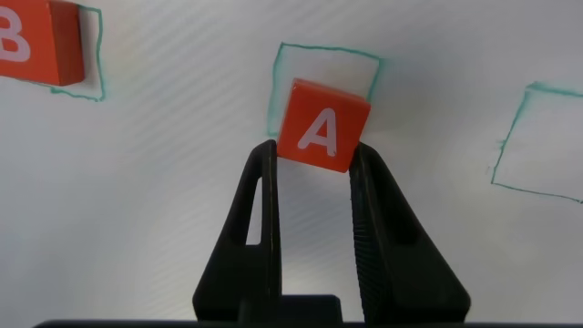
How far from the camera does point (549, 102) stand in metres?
0.13

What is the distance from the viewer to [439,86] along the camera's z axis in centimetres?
12.5

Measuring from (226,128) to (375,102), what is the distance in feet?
0.22

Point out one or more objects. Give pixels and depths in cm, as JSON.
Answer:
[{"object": "block", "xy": [322, 125], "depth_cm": 11.1}]

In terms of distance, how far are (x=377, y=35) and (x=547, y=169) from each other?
0.351 ft

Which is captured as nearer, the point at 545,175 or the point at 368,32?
the point at 368,32

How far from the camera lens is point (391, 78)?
0.12m

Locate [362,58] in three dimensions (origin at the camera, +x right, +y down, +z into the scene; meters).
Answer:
(0.031, -0.043, 0.120)

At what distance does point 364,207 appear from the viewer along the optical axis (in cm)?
9.4

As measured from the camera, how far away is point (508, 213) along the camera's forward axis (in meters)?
0.15

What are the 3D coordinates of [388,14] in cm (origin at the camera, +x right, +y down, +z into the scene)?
(4.0, -5.8, 11.3)

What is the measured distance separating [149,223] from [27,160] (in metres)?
0.06

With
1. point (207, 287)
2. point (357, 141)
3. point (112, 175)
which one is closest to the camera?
point (207, 287)

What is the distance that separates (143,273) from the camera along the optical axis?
16.6cm

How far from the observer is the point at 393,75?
0.12 m

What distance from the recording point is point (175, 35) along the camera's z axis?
0.382 ft

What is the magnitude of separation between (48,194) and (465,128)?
20.3cm

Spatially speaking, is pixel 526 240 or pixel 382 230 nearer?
pixel 382 230
